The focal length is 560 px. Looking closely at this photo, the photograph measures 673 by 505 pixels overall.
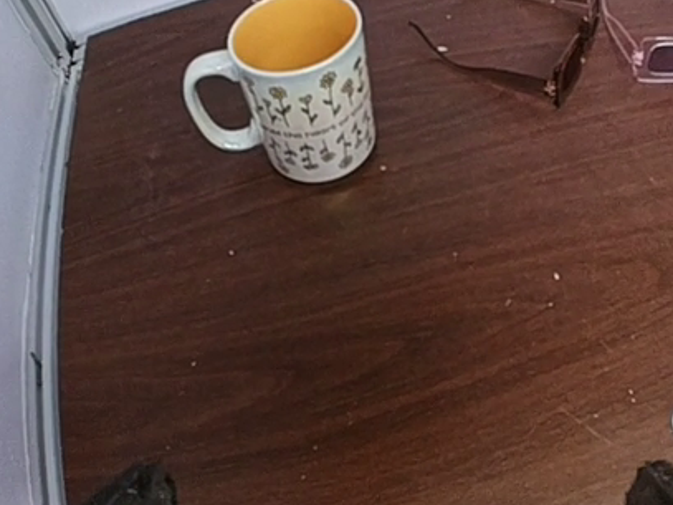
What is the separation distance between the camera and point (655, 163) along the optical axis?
0.385 metres

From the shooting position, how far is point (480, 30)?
479 millimetres

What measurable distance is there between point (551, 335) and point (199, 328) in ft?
0.781

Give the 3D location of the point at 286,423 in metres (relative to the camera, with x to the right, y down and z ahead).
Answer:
(-0.032, 0.107, 0.341)

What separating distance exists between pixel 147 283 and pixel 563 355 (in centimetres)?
29.7

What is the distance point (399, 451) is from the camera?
32.2 cm

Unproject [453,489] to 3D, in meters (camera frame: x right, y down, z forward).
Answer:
(0.067, 0.141, 0.306)

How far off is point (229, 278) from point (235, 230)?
0.039m

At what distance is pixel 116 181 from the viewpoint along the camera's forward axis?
17.97 inches

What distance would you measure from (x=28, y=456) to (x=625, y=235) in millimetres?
489

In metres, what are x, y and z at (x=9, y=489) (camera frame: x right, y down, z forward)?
(-0.252, 0.182, 0.353)

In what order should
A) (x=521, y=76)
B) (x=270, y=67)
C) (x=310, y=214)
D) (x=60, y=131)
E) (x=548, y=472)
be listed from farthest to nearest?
(x=60, y=131) → (x=521, y=76) → (x=310, y=214) → (x=270, y=67) → (x=548, y=472)

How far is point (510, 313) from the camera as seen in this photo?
1.152 feet

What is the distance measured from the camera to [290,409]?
34.5cm

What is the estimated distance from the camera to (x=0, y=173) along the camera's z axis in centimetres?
45.3

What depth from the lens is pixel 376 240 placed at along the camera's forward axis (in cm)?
39.2

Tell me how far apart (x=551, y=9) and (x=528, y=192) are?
227mm

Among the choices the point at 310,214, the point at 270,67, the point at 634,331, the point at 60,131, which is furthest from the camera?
the point at 60,131

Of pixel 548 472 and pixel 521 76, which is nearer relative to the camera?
pixel 548 472

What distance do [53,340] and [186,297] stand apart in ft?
0.387

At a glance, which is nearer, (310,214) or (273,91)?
(273,91)

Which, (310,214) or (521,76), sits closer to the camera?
(310,214)

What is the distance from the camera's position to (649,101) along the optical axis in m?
0.413
